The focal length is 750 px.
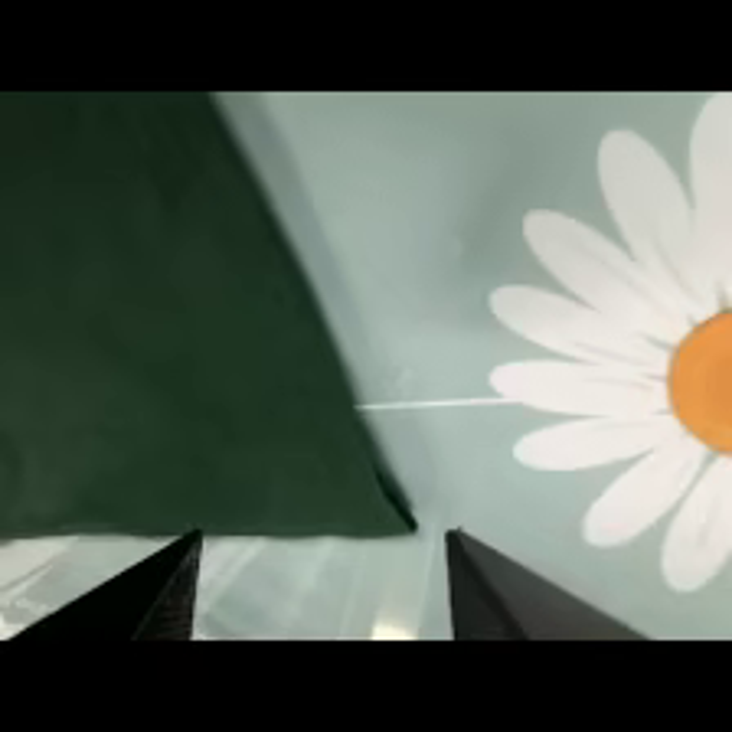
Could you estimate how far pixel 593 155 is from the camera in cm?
15.0

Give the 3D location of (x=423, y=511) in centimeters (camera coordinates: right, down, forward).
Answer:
(3.2, 3.1, 22.3)

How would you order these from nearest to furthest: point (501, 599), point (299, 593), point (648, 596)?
point (501, 599) < point (648, 596) < point (299, 593)

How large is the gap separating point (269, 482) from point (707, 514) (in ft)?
0.432

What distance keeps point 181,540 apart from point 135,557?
153 millimetres

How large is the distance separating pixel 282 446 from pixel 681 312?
125 millimetres

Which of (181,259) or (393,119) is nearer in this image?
(393,119)

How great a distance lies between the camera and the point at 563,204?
0.157m

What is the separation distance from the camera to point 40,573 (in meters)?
0.382

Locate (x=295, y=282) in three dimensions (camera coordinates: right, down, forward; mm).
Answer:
(-6, -34, 205)

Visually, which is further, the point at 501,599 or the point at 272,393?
the point at 272,393

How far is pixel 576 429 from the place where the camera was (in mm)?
180

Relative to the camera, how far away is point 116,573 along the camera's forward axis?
0.343 meters

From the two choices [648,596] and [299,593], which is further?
[299,593]

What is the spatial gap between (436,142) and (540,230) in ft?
0.100

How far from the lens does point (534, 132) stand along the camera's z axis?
0.155 meters

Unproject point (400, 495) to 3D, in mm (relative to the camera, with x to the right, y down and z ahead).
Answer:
(25, 26, 224)

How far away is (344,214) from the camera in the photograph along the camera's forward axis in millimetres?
188

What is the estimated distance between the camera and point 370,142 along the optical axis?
17.5 cm

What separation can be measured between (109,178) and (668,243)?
5.96 inches

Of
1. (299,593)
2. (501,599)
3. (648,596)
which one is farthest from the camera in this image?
(299,593)

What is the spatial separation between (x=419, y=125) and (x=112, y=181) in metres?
0.097

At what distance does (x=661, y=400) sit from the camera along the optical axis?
0.163 meters
